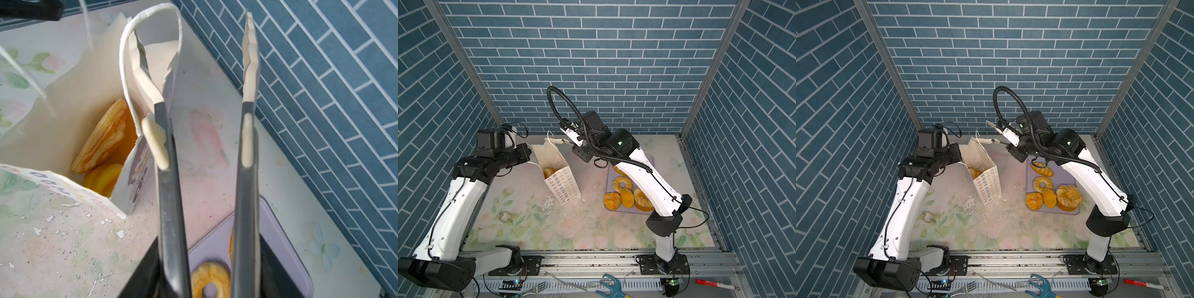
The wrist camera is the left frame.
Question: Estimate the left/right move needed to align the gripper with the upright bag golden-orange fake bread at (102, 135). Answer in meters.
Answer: left by 0.166

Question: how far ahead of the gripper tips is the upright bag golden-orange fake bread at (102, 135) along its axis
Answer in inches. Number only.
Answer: 8.9

